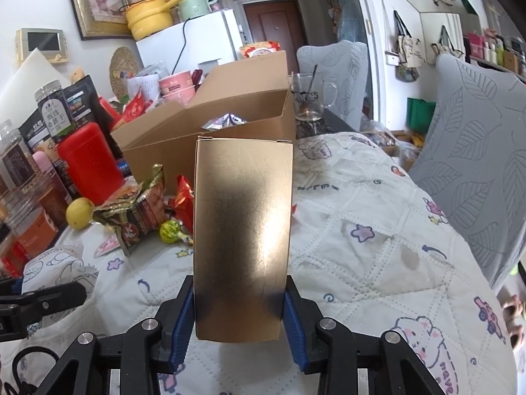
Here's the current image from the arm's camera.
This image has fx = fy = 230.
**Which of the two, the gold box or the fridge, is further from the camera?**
The fridge

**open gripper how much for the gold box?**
4.3 cm

